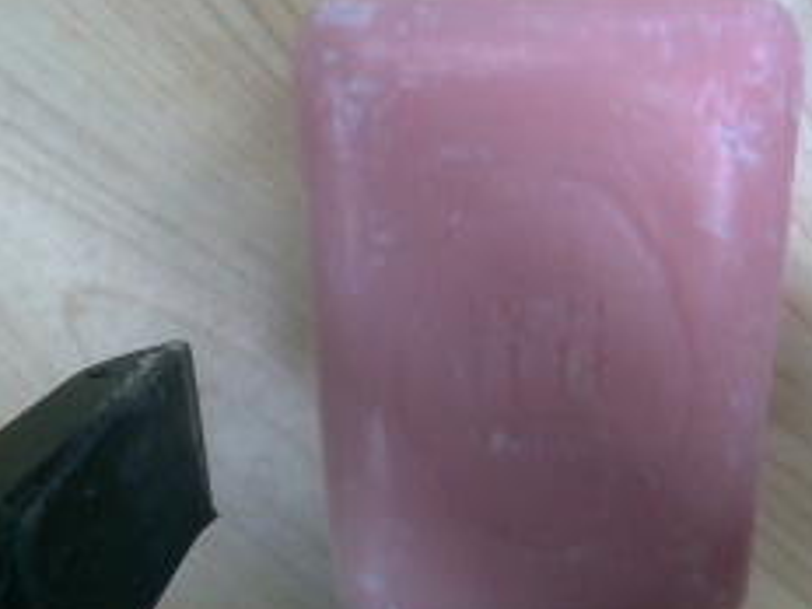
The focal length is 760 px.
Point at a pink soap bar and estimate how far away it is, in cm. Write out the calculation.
Pixel: (551, 131)
Opposite edges: (316, 315), (778, 315)
Size in the image = 778 - 316 = 462 px
Physical size ≈ 4.7 cm
Depth = focal length * physical size / size in the image = 760 * 4.7 / 462 = 7.7 cm
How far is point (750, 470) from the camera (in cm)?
8.2
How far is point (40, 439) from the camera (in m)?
0.066
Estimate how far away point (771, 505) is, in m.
0.116
